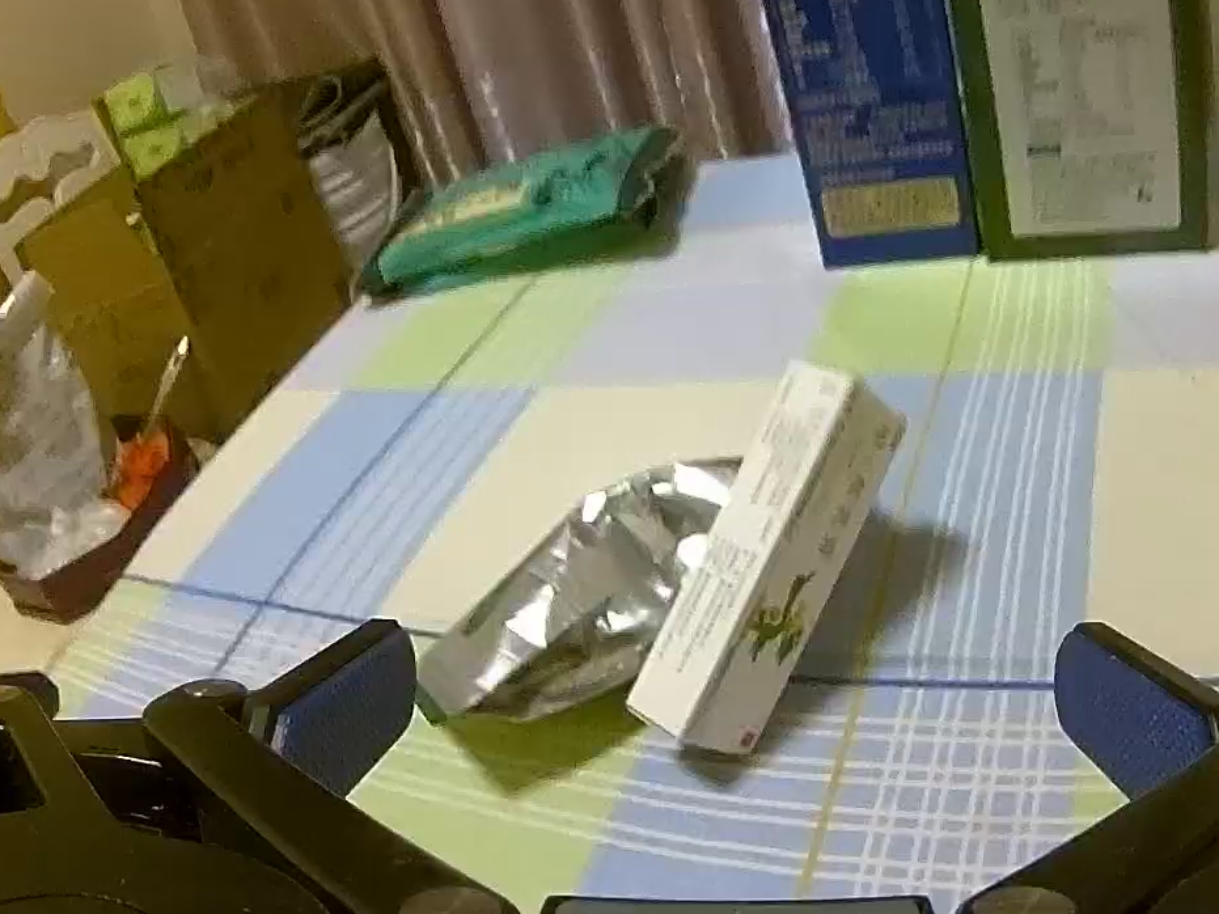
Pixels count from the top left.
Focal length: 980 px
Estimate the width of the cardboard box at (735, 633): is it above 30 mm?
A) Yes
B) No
A
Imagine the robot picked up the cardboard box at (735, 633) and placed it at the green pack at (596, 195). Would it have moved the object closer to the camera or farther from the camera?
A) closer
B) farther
B
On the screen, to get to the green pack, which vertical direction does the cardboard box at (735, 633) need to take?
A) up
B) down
A
